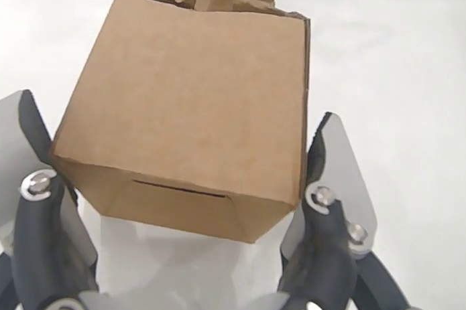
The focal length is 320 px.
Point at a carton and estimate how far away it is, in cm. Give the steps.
Location: (187, 108)
Opposite edges: (69, 101), (305, 134)
Size in pixels = sqrt((305 - 69)^2 + (134 - 101)^2) = 238 px
Real size: about 7.6 cm
Depth = focal length * real size / size in pixels = 320 * 7.6 / 238 = 10.2 cm
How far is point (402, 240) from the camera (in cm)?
16.4
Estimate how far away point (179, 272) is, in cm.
15.4
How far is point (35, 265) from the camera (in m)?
0.067
